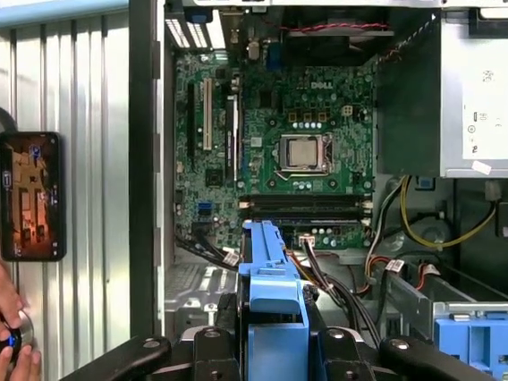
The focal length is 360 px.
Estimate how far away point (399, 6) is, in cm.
28.3
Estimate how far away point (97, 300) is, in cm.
45.9
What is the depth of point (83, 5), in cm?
41.9
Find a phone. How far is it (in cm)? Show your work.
Pixel: (32, 198)
Edges: (30, 133), (33, 260)
Size in the image = sqrt((33 - 30)**2 + (260 - 133)**2) = 127 px
Actual size ~ 16.3 cm
Distance = focal length * actual size / size in the image = 360 * 16.3 / 127 = 46.2 cm
